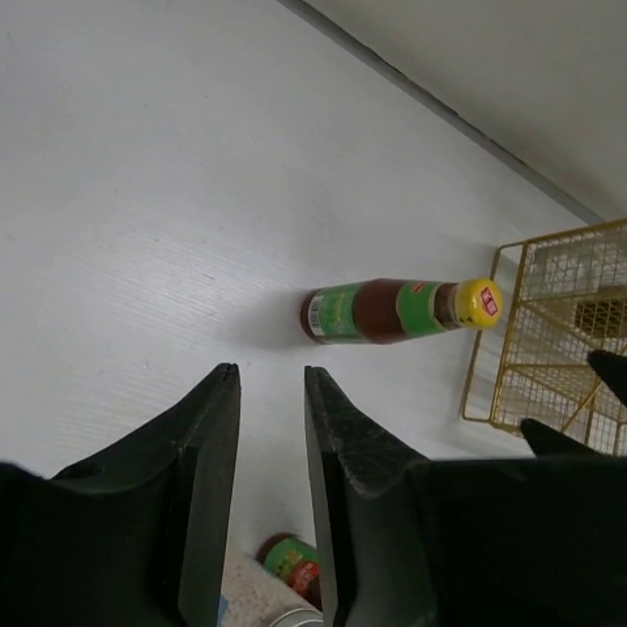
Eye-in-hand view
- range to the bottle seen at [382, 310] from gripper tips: 9 inches
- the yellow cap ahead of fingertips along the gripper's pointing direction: 5 inches
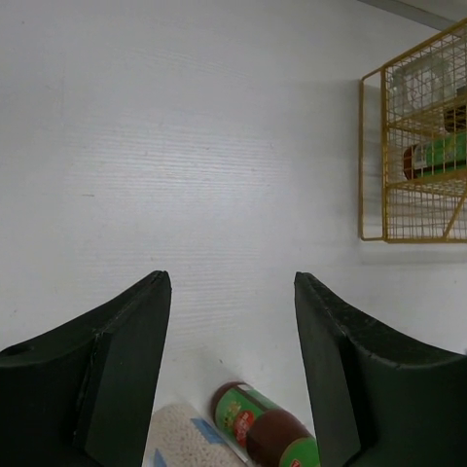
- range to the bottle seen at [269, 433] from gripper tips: 9 inches
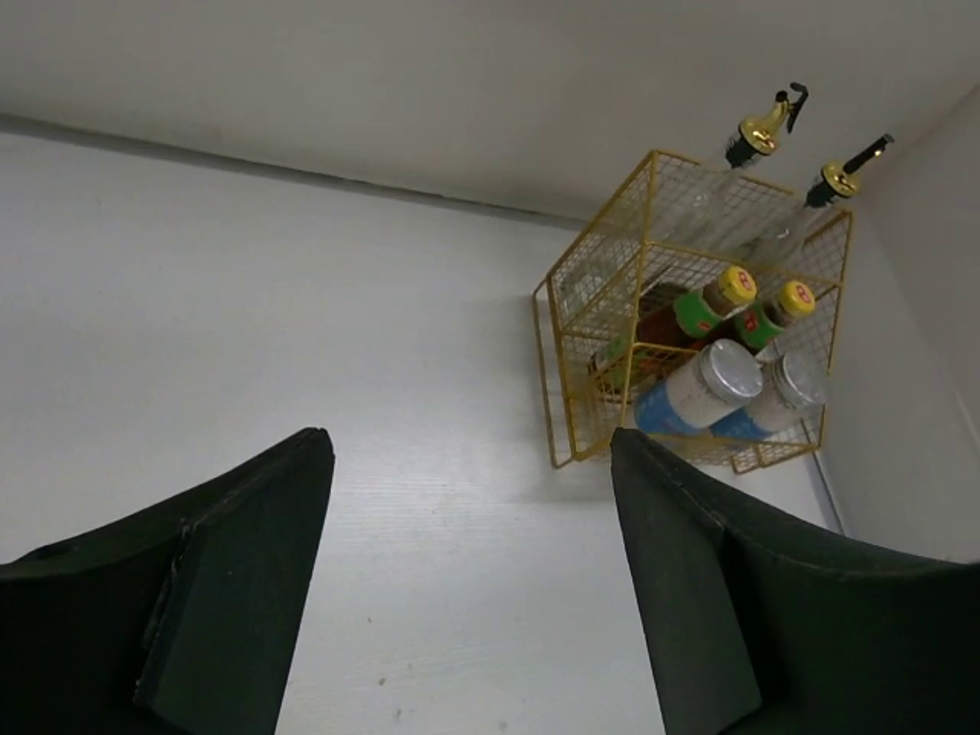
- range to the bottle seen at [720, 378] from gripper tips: 16 inches
